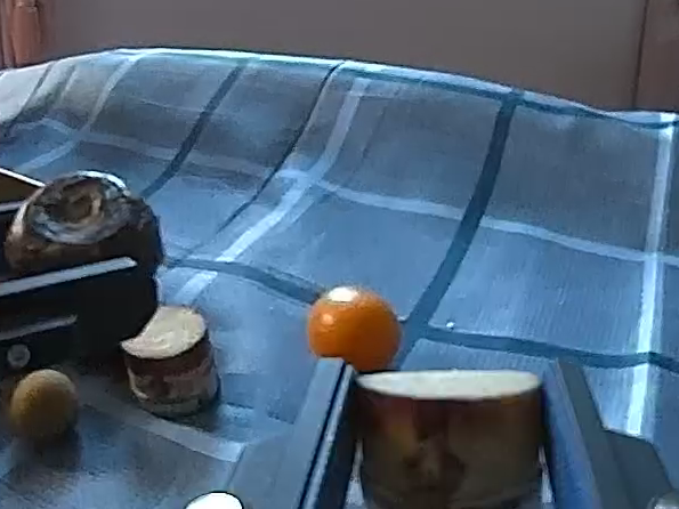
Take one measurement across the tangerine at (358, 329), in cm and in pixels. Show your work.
True span ≈ 3.8 cm
Opposite edges: (308, 312), (400, 343)
Span in the image = √((400 − 308)² + (343 − 312)²) = 97 px
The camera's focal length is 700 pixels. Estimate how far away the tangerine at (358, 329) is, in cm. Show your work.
Distance = focal length × true span ÷ span in the image = 700 × 3.8 ÷ 97 = 27.4 cm
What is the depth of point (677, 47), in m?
2.352
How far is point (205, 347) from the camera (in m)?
0.243
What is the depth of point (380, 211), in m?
0.399
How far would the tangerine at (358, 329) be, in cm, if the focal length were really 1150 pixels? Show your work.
Distance = focal length × true span ÷ span in the image = 1150 × 3.8 ÷ 97 = 45.1 cm
